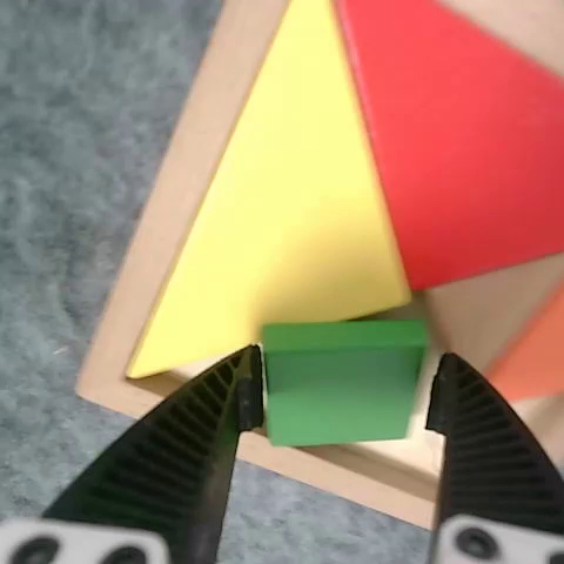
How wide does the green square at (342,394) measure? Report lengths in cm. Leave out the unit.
3.8
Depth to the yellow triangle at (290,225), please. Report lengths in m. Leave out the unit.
0.118
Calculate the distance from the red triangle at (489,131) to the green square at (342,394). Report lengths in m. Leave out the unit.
0.069
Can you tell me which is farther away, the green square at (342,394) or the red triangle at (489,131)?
green square
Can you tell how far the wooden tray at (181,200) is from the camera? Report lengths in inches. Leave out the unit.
4.5
